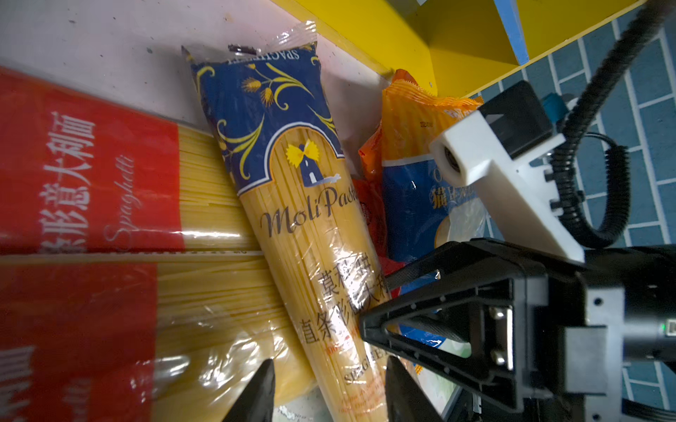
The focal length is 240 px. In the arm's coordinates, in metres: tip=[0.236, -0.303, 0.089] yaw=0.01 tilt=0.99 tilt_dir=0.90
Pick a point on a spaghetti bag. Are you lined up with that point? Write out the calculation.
Spaghetti bag: pixel (261, 94)
Spot straight below the gripper: (274, 352)
Error right in the image ≈ -0.025 m
Error up in the image ≈ 0.119 m
Image right, in the arm's axes = (cos(yaw), sin(yaw)) = (cos(0.01), sin(0.01)) = (1.000, 0.010)
Image up, in the arm's axes = (-sin(yaw), cos(yaw)) = (-0.010, 1.000)
Move = error right * image right + error up * image up = -0.025 * (1.000, 0.010) + 0.119 * (-0.010, 1.000) = (-0.026, 0.119) m
New position = tip + move = (0.236, -0.303) + (-0.026, 0.119) = (0.210, -0.184) m
Distance to move = sqrt((-0.026)^2 + 0.119^2) = 0.122 m
Lined up (within 0.02 m)? 0.122 >= 0.02, so no
